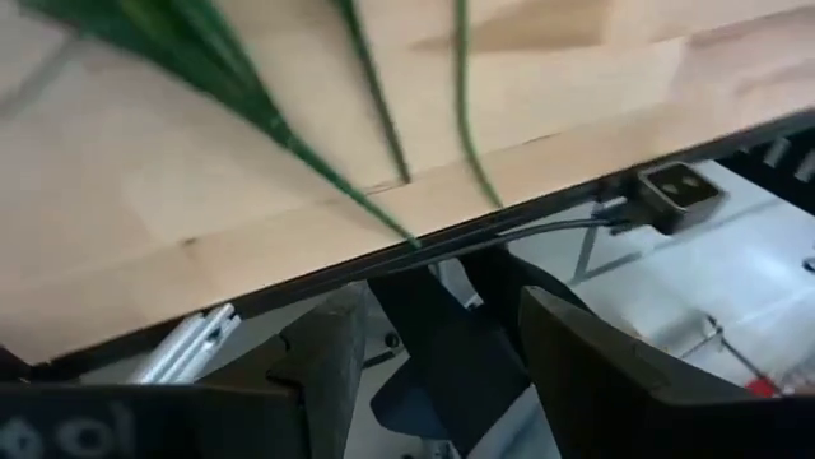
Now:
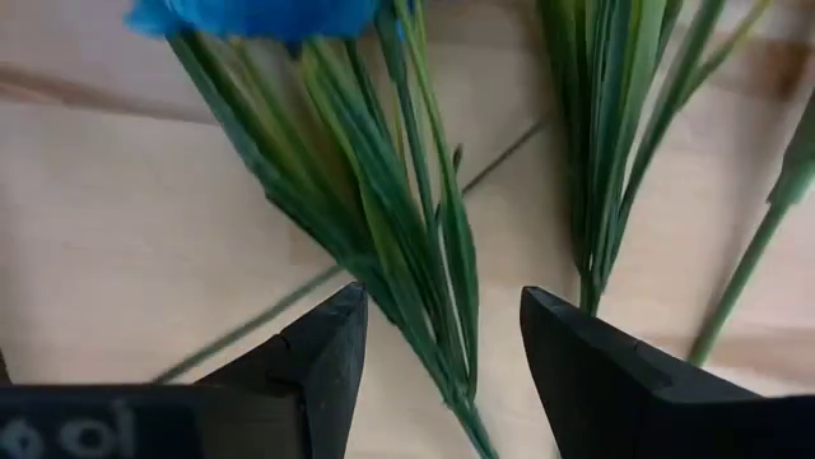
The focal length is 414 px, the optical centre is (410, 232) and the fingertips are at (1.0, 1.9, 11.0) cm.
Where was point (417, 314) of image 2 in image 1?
[217, 78]
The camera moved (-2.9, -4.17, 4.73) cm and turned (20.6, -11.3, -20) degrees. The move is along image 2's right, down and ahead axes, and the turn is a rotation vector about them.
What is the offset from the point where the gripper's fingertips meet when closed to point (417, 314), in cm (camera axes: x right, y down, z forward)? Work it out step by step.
Same point in image 1: (217, 78)
Lens distortion: small
Without the rotation = (217, 78) rotated by (-20.6, 11.3, 20) degrees = (350, 200)
Disparity in y = 200 - 314 = -114 px
Pixels from centre = 200 - 232 = -32 px
Depth = (focal length * move down - pixels from centre * move ahead) / disparity = (414 * (-4.17) - (-32) * 4.73) / (-114) = (-1726.38 - (-151.36)) / (-114) = -1575.02 / (-114) = 13.8 cm
Right of the camera = (x - centre x) * depth / focal length = (417 - 410) * 13.8 / 414 = 0.2 cm
Down from the camera = (y - centre y) * depth / focal length = (314 - 232) * 13.8 / 414 = 2.7 cm
Offset = (right, down, depth) - fingertips = (0.2, 2.7, 13.8) - (1.0, 1.9, 11.0) = (-0.8, 0.8, 2.8) cm
Is that point where the fingertips would close? no
